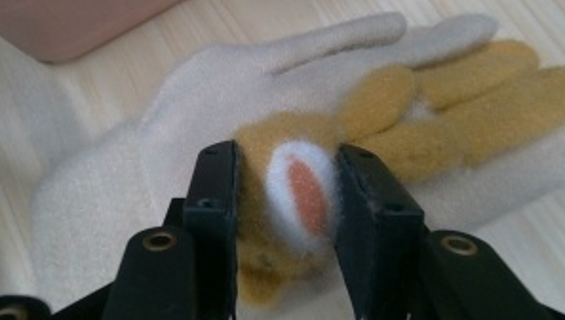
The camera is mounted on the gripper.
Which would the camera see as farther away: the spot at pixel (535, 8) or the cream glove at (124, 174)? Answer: spot at pixel (535, 8)
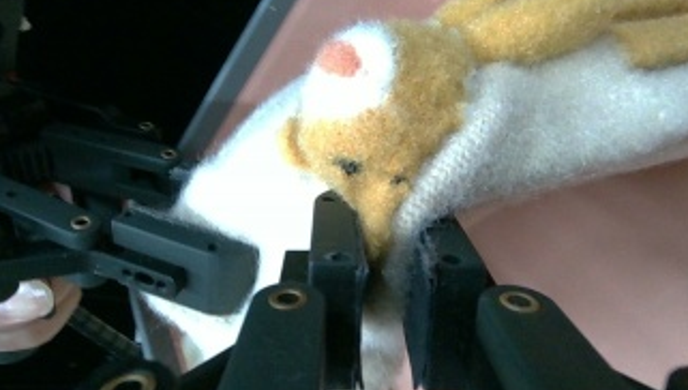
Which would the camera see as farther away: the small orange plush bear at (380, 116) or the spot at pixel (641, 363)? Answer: spot at pixel (641, 363)
